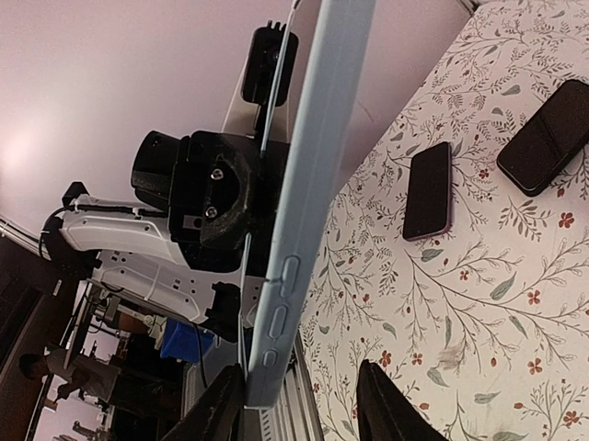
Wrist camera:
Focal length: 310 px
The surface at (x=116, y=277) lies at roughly 15.9 inches from the camera.
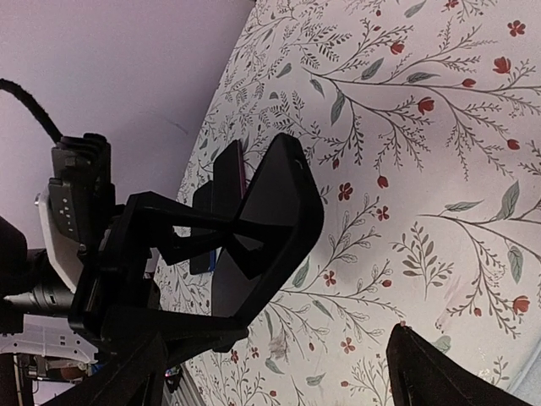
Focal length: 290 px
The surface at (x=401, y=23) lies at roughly 9.0 inches from the camera.
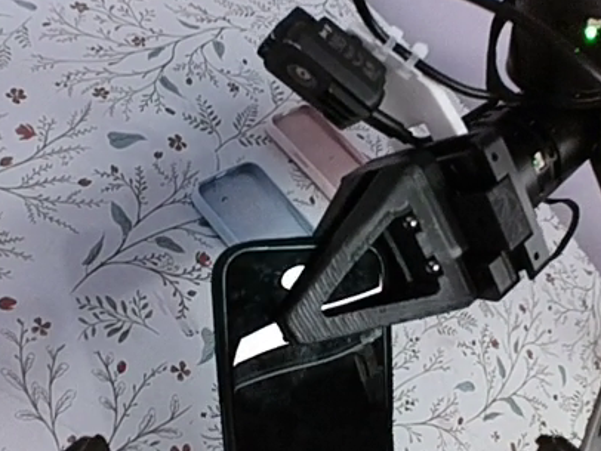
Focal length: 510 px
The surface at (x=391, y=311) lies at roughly 7.9 inches from the camera.
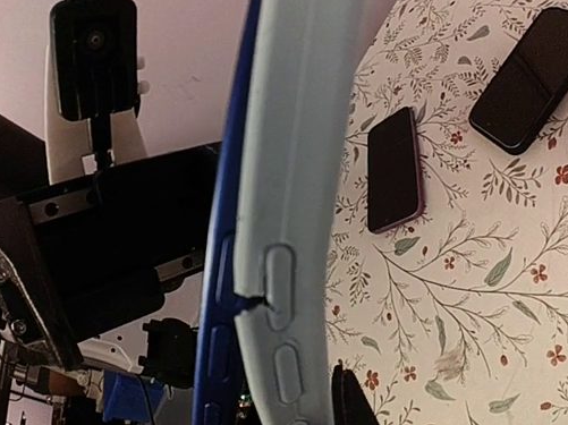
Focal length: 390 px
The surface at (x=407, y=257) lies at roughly 14.1 inches from the camera.
